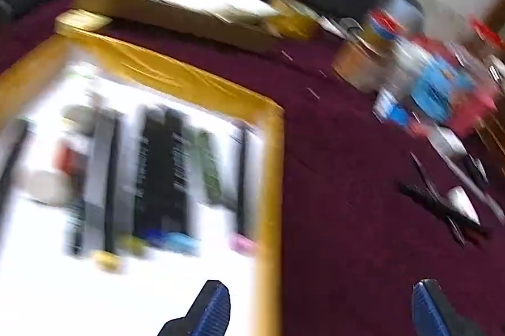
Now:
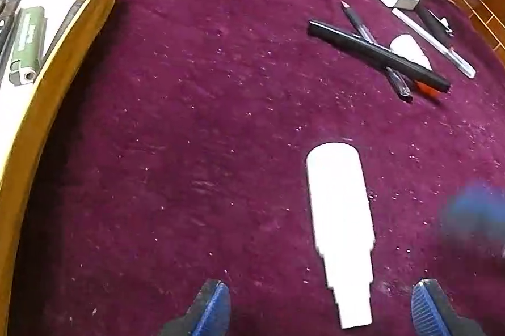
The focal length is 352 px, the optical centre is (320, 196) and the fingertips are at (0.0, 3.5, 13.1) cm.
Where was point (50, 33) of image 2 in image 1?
[227, 165]
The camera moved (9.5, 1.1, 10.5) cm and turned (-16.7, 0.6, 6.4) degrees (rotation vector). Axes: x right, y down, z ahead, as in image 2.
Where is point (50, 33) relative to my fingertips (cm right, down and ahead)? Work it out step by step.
Match in image 1: (227, 165)
Lens distortion: too large to triangulate
Estimated depth ≈ 17.0 cm
Right of the camera ≈ -18.7 cm
Down from the camera ≈ -11.3 cm
From the fingertips = (right, down, depth) - fingertips = (-18.7, -11.3, 17.0) - (0.0, 3.5, 13.1) = (-18.7, -14.8, 3.9) cm
Between the fingers? no
